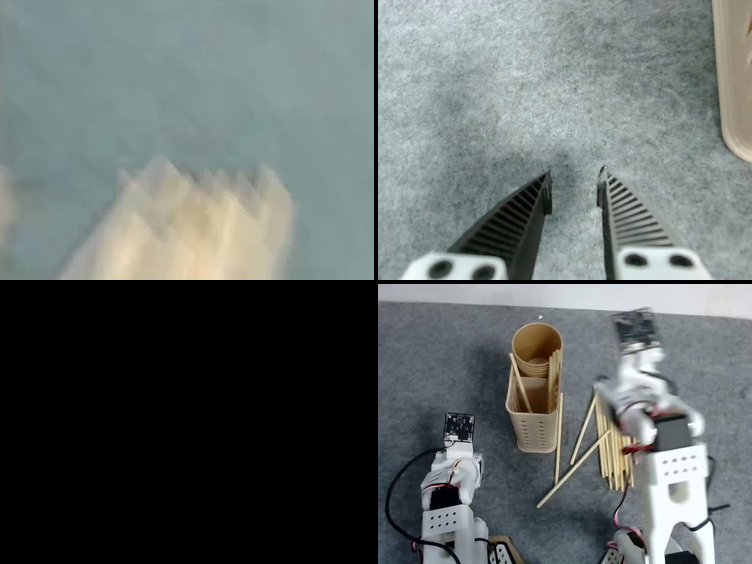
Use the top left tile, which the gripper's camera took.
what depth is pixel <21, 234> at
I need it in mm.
Approximately 309mm

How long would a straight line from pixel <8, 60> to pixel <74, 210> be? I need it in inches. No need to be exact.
Approximately 4in

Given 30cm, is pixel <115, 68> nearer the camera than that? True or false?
False

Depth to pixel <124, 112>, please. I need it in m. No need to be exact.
Approximately 0.35m

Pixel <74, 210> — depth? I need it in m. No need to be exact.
Approximately 0.32m

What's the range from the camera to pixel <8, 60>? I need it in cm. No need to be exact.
Approximately 35cm

